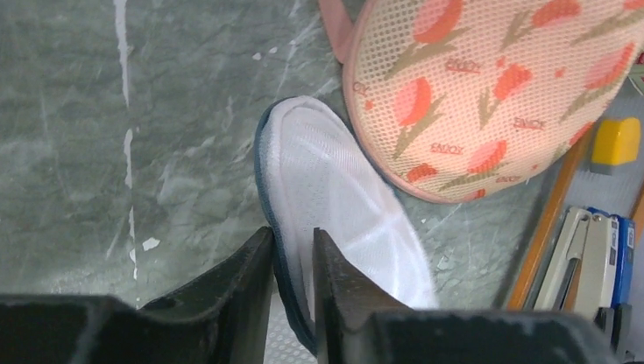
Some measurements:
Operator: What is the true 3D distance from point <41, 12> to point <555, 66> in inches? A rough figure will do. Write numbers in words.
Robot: eleven inches
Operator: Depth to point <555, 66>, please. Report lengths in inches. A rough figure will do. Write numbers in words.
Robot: nine inches
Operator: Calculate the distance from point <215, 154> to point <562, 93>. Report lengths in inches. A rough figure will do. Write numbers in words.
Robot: eight inches
